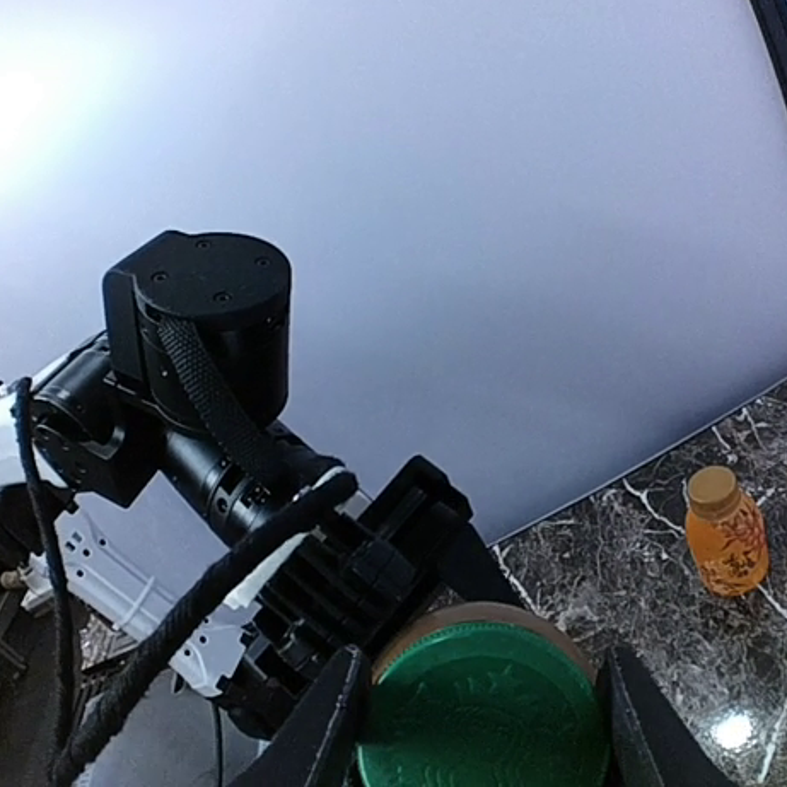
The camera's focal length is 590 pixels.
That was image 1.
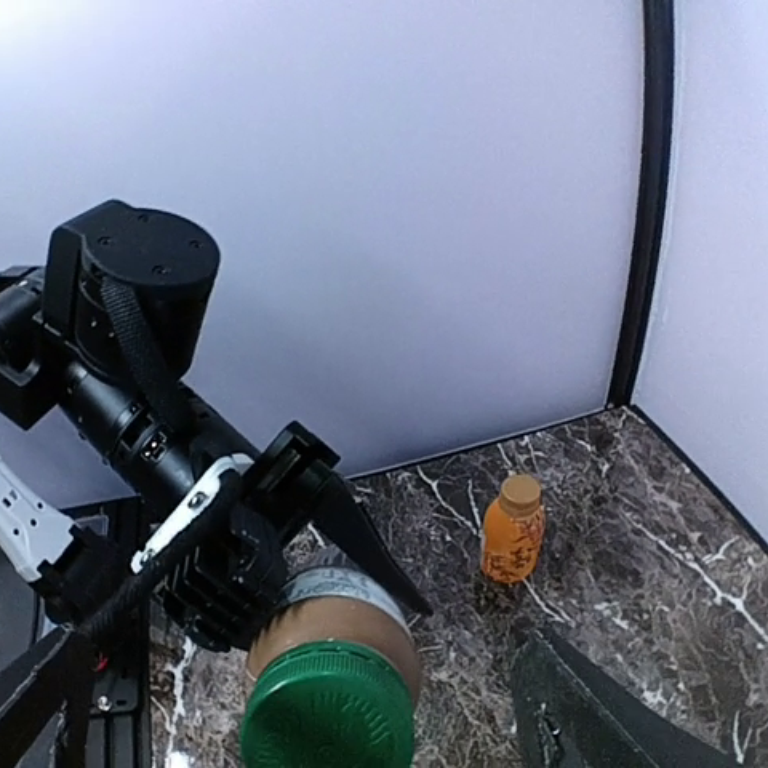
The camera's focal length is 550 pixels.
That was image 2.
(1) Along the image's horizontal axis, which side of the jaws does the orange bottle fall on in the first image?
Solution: right
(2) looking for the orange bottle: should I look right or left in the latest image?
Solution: right
